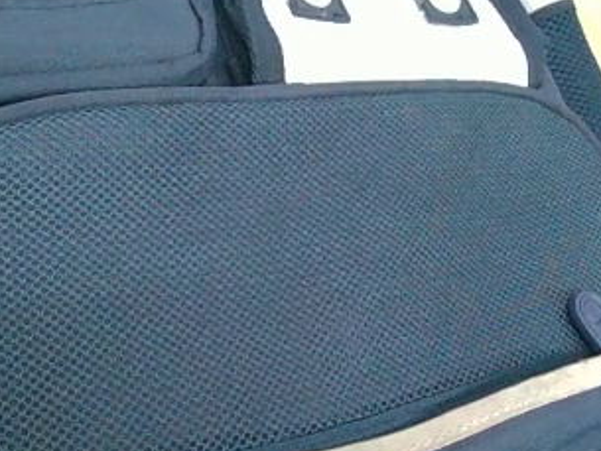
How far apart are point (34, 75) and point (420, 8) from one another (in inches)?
5.75

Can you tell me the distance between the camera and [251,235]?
205mm

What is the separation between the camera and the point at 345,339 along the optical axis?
19.9 centimetres

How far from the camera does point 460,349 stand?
213mm

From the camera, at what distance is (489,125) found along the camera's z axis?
0.269m

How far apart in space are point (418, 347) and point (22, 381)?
104 millimetres

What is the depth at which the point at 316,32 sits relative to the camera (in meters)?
0.260

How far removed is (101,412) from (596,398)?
0.147m

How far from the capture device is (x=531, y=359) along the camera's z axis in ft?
0.735

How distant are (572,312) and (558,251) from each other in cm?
2.2

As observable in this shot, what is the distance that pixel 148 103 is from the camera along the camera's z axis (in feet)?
0.700

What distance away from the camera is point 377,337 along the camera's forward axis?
0.666 feet

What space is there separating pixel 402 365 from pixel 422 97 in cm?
9.9

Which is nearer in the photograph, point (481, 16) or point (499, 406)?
point (499, 406)

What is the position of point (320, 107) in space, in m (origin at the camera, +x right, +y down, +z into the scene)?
(0.006, -0.035, 0.240)

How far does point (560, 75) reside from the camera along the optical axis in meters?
0.343

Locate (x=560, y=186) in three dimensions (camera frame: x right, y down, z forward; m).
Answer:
(0.088, -0.013, 0.269)

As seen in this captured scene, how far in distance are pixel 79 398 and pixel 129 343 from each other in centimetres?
1.7

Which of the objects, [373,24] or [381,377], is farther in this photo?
[373,24]

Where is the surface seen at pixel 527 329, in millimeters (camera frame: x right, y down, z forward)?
(67, 31, 228)

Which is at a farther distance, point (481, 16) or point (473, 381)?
point (481, 16)
